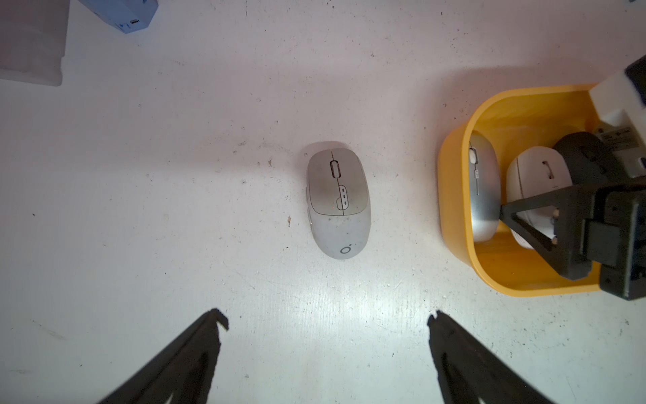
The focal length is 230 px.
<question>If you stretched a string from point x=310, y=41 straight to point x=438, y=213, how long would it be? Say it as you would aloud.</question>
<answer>Two hundred twenty-eight millimetres.</answer>
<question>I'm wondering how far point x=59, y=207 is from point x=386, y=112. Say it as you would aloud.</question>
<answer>Three hundred sixty-five millimetres.</answer>
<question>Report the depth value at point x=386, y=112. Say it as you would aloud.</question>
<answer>Two hundred fifty millimetres.</answer>
